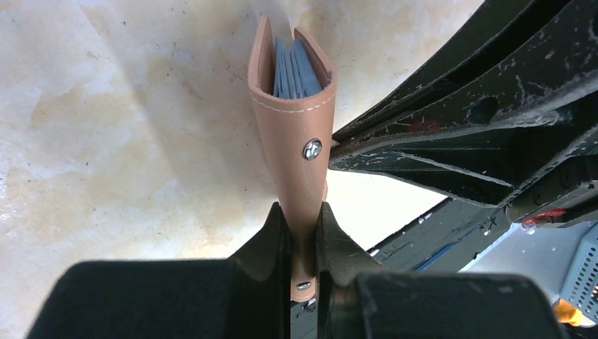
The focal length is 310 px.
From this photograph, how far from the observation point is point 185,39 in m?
0.128

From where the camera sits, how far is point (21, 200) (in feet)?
0.393

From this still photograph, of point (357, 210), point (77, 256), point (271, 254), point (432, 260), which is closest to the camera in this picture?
point (271, 254)

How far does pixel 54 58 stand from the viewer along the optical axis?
109mm

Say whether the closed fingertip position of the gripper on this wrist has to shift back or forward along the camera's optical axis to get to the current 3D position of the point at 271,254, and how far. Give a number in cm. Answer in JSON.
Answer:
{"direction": "back", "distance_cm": 6.6}

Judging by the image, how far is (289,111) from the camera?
0.078 metres

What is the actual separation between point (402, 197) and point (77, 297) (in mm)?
245

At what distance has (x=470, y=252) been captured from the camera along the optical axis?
1.152 ft

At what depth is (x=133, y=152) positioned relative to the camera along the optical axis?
0.440 ft

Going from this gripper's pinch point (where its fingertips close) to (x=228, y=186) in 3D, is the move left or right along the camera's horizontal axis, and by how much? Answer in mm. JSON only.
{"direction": "left", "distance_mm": 41}

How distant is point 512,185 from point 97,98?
16.4 cm

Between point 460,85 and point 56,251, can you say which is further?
point 56,251

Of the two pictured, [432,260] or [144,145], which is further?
[432,260]

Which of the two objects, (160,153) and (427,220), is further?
(427,220)

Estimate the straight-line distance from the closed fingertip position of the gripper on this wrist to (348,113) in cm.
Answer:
7.2

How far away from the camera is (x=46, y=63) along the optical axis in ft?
0.355

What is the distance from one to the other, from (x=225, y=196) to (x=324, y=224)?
0.248 feet

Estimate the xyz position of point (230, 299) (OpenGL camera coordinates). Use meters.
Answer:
(-0.010, -0.018, -0.041)

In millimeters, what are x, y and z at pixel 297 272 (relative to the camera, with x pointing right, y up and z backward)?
(-3, -41, -122)

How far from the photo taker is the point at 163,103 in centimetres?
13.3

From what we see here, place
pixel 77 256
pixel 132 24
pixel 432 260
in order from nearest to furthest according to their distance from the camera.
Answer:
pixel 132 24, pixel 77 256, pixel 432 260

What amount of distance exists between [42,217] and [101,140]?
0.133 ft

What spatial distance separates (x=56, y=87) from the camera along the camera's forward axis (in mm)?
112

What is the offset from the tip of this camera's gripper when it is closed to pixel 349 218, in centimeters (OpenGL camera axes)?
(3.4, -1.7, -7.9)

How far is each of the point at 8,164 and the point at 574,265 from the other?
873 millimetres

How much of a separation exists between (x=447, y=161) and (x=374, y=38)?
0.307 feet

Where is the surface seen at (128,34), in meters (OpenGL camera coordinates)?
(-0.068, 0.052, -0.117)
